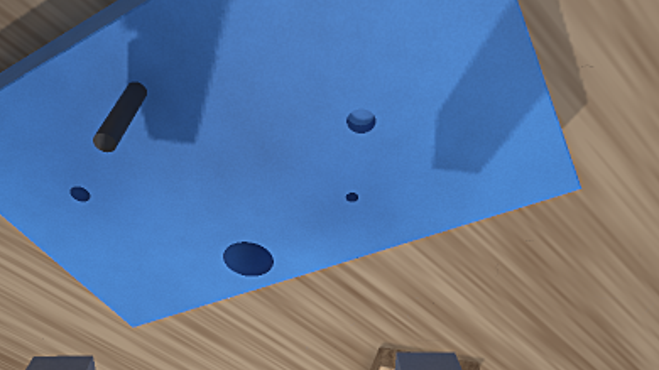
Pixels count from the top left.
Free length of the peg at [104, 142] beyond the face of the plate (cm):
2.6
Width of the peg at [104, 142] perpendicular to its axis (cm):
0.6
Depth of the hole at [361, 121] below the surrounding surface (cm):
0.4
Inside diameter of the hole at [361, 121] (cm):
0.9
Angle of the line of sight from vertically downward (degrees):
40
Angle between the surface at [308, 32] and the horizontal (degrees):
0
